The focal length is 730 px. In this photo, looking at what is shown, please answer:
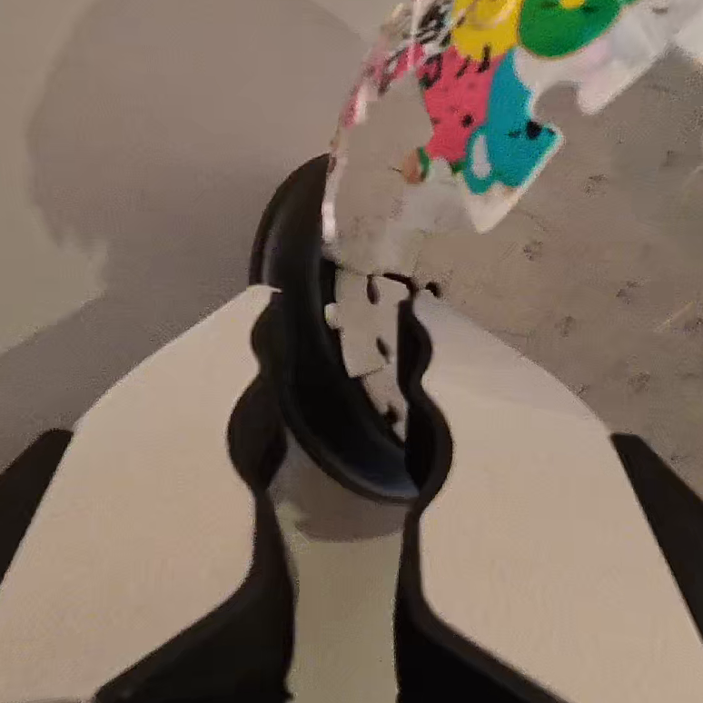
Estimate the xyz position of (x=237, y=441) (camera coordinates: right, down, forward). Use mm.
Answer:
(-14, 12, 92)

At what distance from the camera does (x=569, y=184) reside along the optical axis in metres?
0.088

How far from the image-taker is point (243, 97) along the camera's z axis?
169 millimetres

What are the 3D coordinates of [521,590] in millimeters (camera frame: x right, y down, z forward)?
(17, 24, 73)

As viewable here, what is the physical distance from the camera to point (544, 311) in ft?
0.314

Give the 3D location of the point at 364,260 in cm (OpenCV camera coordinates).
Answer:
(0.2, -1.5, 12.0)

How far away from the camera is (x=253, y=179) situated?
0.166 meters

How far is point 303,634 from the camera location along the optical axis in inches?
6.00

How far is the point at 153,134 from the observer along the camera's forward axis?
15.0 cm

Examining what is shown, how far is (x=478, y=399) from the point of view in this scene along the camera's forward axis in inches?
3.90

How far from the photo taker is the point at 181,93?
0.514ft

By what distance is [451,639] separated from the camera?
6.8cm
